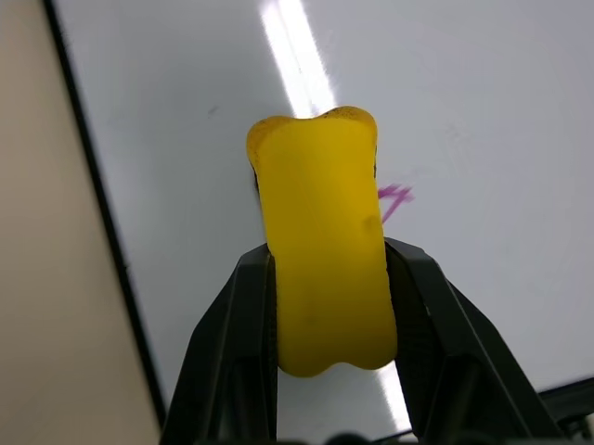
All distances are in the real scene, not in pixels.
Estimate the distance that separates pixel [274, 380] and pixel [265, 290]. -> Looks like 1.7 cm.
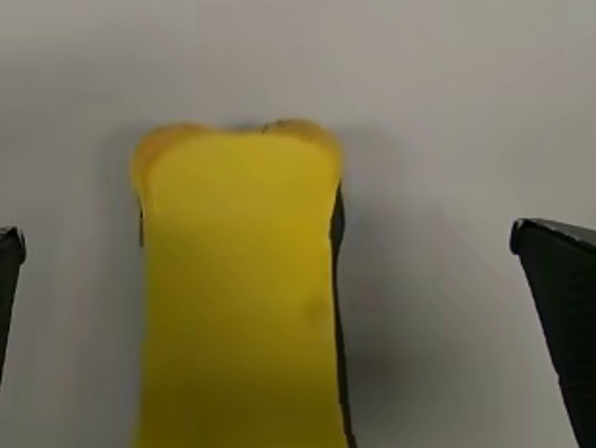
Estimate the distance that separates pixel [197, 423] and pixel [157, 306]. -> Looks like 2.0 cm.
